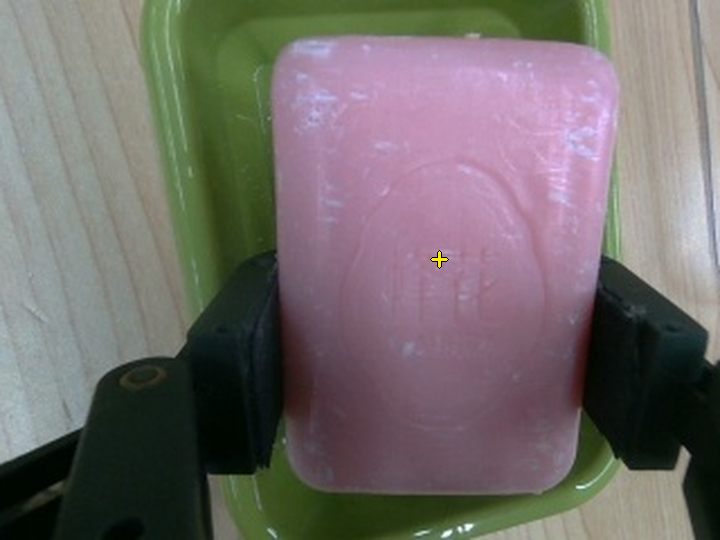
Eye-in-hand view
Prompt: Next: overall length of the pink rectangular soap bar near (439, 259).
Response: about 6.7 centimeters

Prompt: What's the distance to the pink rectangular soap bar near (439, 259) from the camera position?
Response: about 6.8 centimeters

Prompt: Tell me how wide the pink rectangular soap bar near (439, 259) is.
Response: about 4.6 centimeters

